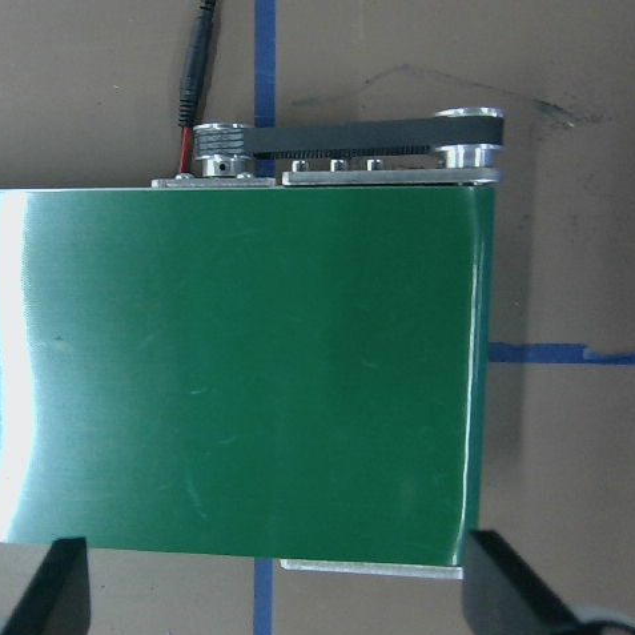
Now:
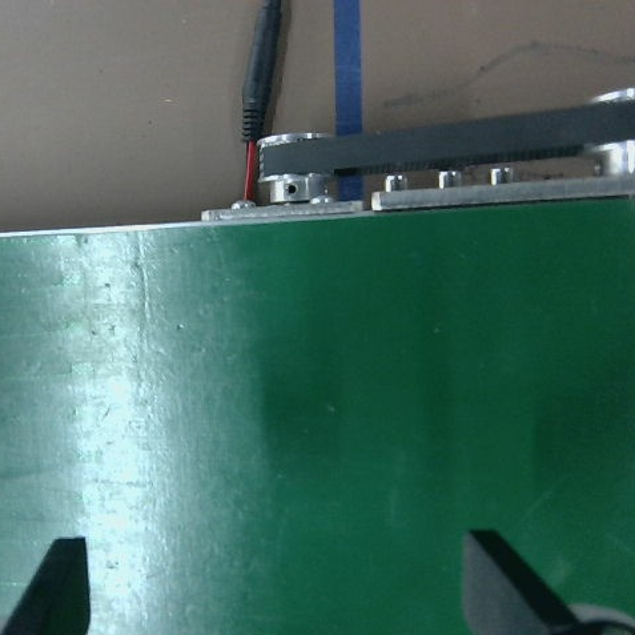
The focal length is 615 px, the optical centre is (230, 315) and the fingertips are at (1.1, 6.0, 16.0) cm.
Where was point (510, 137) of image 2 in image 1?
[382, 137]
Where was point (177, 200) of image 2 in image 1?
[122, 169]
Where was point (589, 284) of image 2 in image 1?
[430, 246]
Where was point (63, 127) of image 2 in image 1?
[20, 101]
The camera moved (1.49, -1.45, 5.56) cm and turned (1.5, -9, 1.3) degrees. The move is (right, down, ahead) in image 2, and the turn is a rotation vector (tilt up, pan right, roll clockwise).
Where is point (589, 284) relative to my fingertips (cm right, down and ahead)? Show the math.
In image 1: (430, 246)
Lens distortion: small
Without the rotation = (430, 246) rotated by (-1.5, 9, -1.3) degrees = (541, 252)
Disparity in x = 541 − 589 = -48 px
Pixels from centre = 541 − 230 = 311 px
Depth = (focal length × move right − pixels from centre × move ahead) / disparity = (615 × 1.49 − 311 × 5.56) / (-48) = (916.35 − 1729.16) / (-48) = -812.81 / (-48) = 16.9 cm
Right of the camera = (x − centre x) × depth / focal length = (589 − 230) × 16.9 / 615 = 9.9 cm
Down from the camera = (y − centre y) × depth / focal length = (284 − 315) × 16.9 / 615 = -0.9 cm
From the fingertips = (right, down, depth) − fingertips = (9.9, -0.9, 16.9) − (1.1, 6.0, 16.0) = (8.8, -6.9, 0.9) cm
Between the fingers? no
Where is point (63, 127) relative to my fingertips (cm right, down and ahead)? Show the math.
In image 1: (20, 101)
Lens distortion: small
Without the rotation = (20, 101) rotated by (-1.5, 9, -1.3) degrees = (120, 131)
Disparity in x = 120 − 63 = 57 px
Pixels from centre = 120 − 230 = -110 px
Depth = (focal length × move right − pixels from centre × move ahead) / disparity = (615 × 1.49 − (-110) × 5.56) / 57 = (916.35 − (-611.6)) / 57 = 1527.95 / 57 = 26.8 cm
Right of the camera = (x − centre x) × depth / focal length = (63 − 230) × 26.8 / 615 = -7.3 cm
Down from the camera = (y − centre y) × depth / focal length = (127 − 315) × 26.8 / 615 = -8.2 cm
From the fingertips = (right, down, depth) − fingertips = (-7.3, -8.2, 26.8) − (1.1, 6.0, 16.0) = (-8.4, -14.2, 10.8) cm
Between the fingers? no
